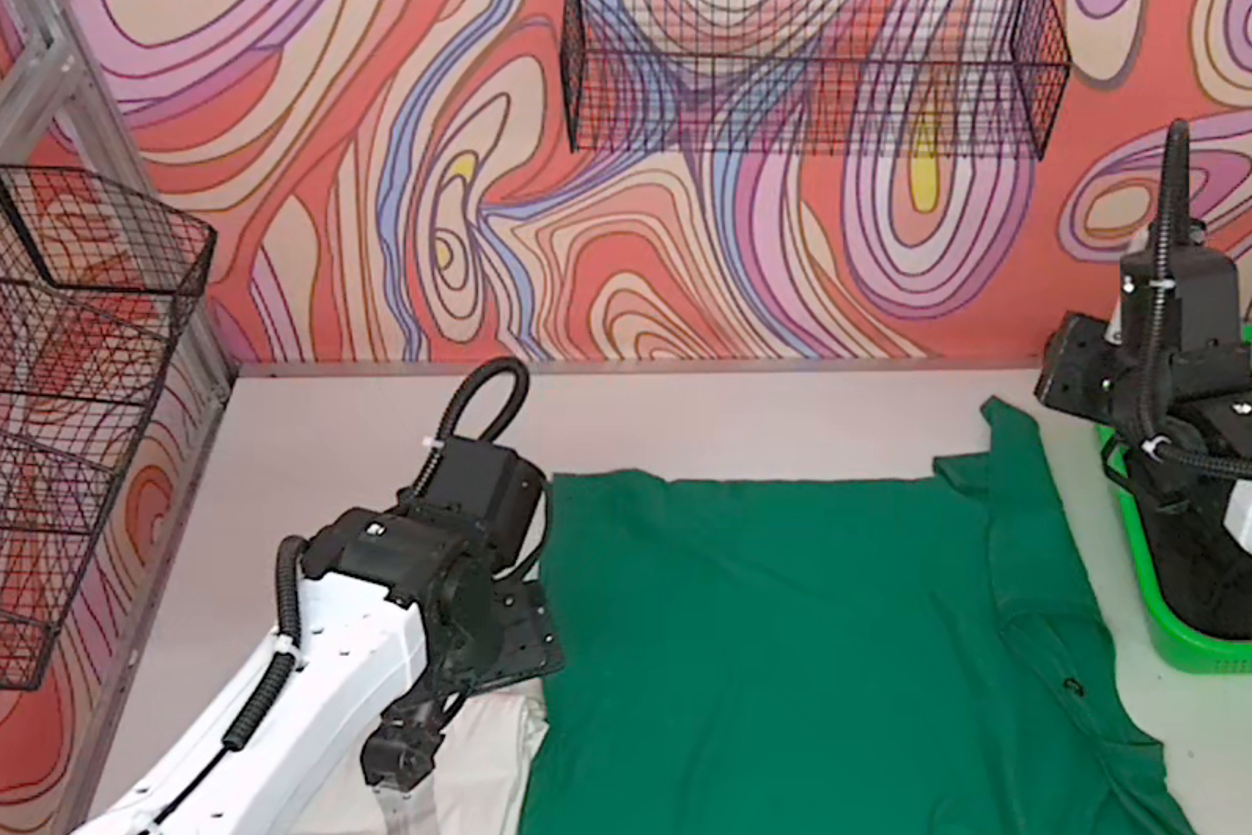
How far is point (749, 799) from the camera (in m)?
0.919
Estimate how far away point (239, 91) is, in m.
1.028
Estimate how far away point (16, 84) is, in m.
0.911
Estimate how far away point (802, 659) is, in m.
1.002
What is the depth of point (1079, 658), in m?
1.004
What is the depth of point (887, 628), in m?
1.026
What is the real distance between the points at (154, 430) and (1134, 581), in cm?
95.9
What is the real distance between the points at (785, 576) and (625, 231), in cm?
38.2
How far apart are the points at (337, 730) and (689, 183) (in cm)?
73.6
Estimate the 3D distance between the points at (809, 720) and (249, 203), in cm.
72.5
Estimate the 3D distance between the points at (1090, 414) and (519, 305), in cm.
65.1
